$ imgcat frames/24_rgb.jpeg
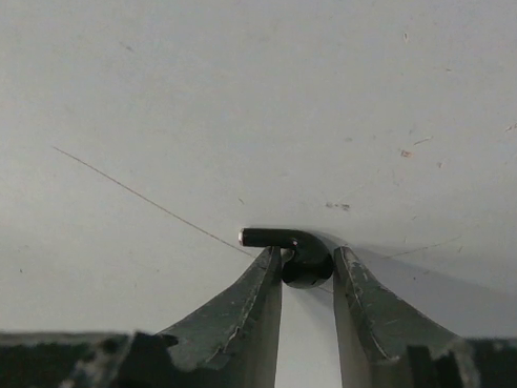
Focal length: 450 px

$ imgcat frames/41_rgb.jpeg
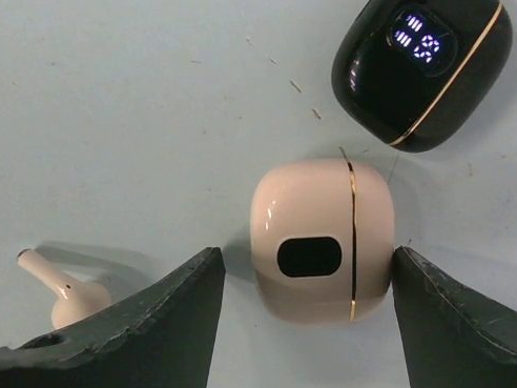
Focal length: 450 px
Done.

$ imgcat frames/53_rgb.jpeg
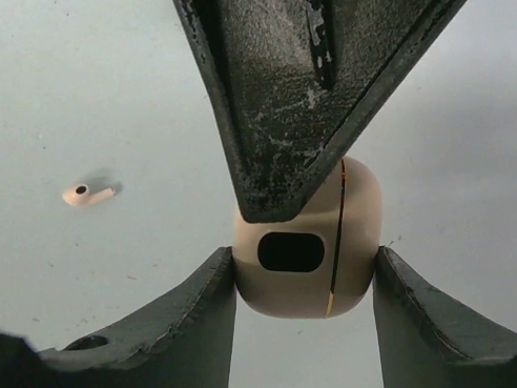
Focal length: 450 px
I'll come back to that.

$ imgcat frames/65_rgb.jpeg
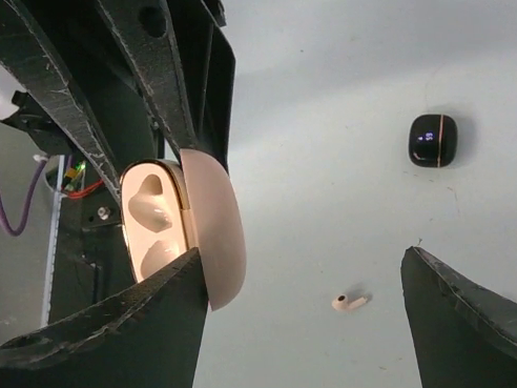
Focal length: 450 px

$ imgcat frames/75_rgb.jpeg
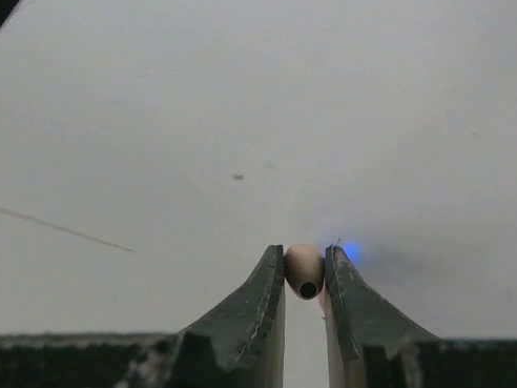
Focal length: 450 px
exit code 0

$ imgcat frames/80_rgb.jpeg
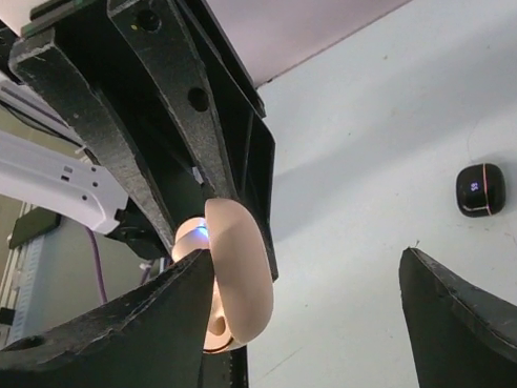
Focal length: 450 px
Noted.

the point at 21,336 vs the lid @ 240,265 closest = the lid @ 240,265
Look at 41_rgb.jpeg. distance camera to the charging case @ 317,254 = 131 mm
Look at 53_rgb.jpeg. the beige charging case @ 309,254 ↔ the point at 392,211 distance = 297 mm
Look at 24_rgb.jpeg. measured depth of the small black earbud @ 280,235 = 149 mm
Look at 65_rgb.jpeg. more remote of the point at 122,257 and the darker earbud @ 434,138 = the point at 122,257
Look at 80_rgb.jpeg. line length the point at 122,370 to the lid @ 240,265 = 86 mm
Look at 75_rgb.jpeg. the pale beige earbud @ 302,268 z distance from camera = 151 mm
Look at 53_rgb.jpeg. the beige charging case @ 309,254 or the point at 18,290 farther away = the point at 18,290
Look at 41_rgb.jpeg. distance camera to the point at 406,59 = 123 mm
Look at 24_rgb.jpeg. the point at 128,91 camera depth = 145 mm
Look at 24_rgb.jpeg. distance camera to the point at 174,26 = 136 mm
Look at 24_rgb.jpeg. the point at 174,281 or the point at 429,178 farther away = the point at 174,281
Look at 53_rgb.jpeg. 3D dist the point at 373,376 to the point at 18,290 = 289 mm
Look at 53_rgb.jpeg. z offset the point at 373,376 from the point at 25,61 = 86 mm
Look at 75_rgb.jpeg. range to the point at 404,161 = 155 mm
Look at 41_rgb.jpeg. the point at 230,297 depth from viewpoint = 157 mm
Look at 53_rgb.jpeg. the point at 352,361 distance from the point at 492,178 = 240 mm
